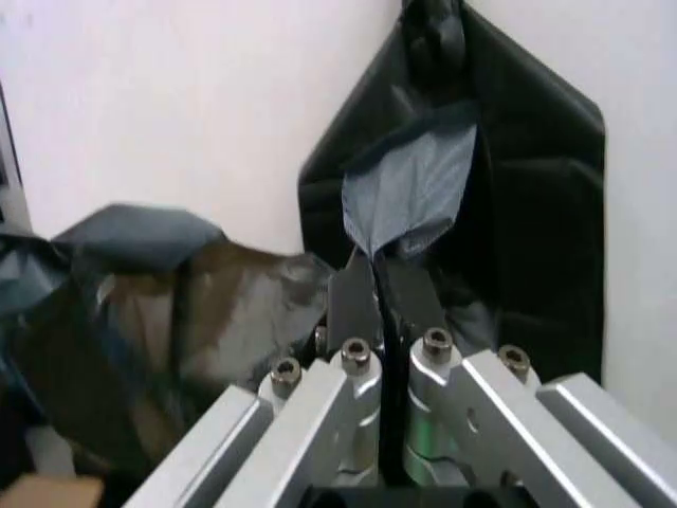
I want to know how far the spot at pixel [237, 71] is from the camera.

461 mm.

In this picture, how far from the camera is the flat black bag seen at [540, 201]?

313 mm.

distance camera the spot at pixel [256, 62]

448 mm.

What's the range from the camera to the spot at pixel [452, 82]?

333 mm.

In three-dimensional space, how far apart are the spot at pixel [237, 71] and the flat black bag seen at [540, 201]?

380 mm.

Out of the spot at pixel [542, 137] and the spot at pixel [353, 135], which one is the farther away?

The spot at pixel [353, 135].

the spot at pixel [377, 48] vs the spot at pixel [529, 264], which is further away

The spot at pixel [377, 48].

